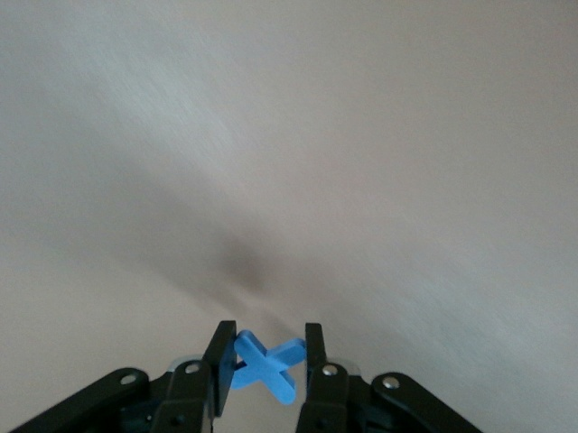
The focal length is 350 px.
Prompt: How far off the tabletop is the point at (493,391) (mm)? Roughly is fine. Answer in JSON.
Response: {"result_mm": 0}

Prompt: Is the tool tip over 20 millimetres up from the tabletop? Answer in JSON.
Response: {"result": true}

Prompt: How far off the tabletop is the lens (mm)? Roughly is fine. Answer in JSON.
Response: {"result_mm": 209}

